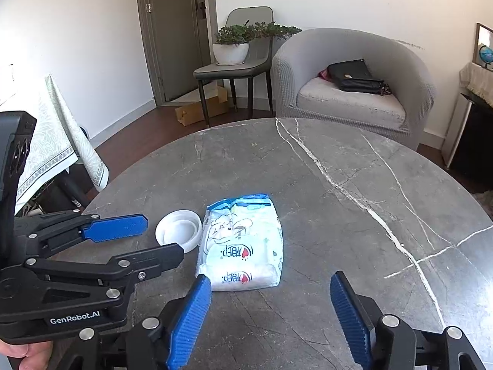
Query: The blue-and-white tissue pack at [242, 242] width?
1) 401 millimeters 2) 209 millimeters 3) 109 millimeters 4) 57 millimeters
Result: 4
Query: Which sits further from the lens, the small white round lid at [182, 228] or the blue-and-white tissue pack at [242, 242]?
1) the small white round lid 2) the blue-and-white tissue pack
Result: 1
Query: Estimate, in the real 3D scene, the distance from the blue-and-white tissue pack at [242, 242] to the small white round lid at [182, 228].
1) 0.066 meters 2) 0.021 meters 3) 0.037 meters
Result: 1
